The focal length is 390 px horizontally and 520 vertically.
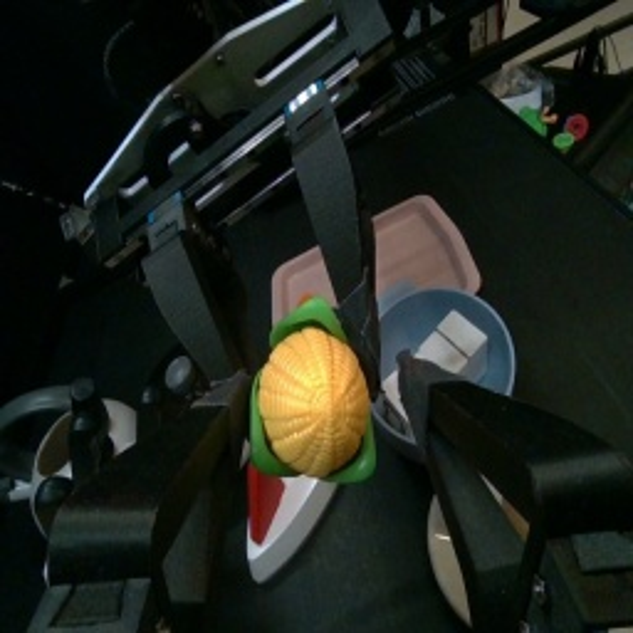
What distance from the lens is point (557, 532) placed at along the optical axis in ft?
0.234

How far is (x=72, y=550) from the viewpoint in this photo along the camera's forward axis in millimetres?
69

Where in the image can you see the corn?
(317, 411)

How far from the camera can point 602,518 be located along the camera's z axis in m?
0.072

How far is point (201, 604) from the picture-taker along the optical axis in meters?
0.097

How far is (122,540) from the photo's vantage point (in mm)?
69
